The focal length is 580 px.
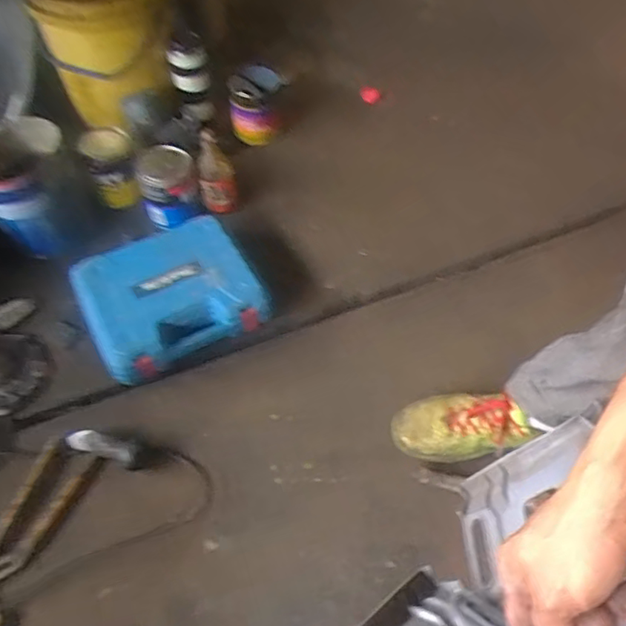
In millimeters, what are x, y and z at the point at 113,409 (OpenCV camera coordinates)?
(-310, 150, 901)

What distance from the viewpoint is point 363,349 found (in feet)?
3.211

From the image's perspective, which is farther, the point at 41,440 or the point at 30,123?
the point at 30,123

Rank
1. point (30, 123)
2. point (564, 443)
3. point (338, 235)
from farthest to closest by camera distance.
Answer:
point (338, 235) > point (30, 123) > point (564, 443)

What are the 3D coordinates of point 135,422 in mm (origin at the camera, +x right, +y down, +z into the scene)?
(-272, 167, 889)

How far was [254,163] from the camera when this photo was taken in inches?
47.02

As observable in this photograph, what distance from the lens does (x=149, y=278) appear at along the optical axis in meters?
0.956

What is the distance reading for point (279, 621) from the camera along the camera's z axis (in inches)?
29.49

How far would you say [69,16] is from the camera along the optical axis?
3.473ft

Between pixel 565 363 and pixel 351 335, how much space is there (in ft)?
1.258

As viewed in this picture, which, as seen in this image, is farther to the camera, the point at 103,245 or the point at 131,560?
the point at 103,245

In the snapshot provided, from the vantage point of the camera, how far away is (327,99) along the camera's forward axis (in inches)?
54.22

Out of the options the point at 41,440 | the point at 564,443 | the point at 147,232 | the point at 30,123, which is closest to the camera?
the point at 564,443

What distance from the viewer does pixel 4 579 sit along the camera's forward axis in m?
0.763

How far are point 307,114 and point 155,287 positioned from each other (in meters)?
0.598

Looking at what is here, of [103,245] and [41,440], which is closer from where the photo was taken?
[41,440]

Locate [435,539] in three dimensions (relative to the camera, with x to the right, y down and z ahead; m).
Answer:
(0.169, 0.312, 0.800)

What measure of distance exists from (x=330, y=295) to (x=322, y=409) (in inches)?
8.23

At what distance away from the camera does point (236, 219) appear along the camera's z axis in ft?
3.685

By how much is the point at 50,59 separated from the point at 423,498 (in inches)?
42.41

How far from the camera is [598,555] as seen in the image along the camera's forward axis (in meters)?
0.315

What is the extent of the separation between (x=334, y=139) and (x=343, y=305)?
496 millimetres

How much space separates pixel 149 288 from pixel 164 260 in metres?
0.055
